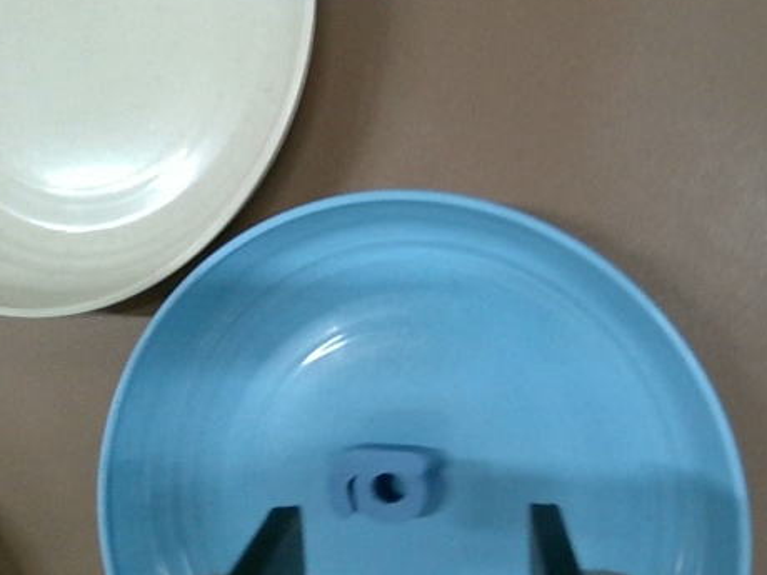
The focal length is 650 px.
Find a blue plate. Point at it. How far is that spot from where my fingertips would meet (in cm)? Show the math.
Where the fingertips would meet: at (414, 533), depth ≈ 16.4 cm
Blue plate: at (447, 324), depth ≈ 20.7 cm
Forward = object depth − fingertip depth = 20.7 − 16.4 = 4.3 cm
Right of the fingertips ≈ 0.8 cm
Down from the fingertips ≈ -5.1 cm
Straight-line distance = √(forward² + right² + down²) = √(4.3² + 0.8² + (-5.1)²) = 6.7 cm
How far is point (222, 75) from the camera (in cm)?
22.0
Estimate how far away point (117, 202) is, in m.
0.23
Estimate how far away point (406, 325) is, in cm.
21.0
